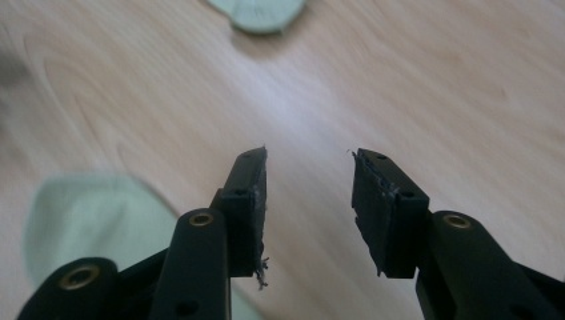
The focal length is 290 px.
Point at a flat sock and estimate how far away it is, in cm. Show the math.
Pixel: (93, 214)
Opposite edges: (24, 236), (167, 207)
Span in the image = sqrt((167 - 24)^2 + (236 - 207)^2) = 146 px
True span ≈ 8.3 cm
Distance from the camera = focal length * true span / span in the image = 290 * 8.3 / 146 = 16.5 cm
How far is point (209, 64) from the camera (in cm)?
21.0
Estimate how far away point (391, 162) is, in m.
0.093
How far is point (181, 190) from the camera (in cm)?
18.1
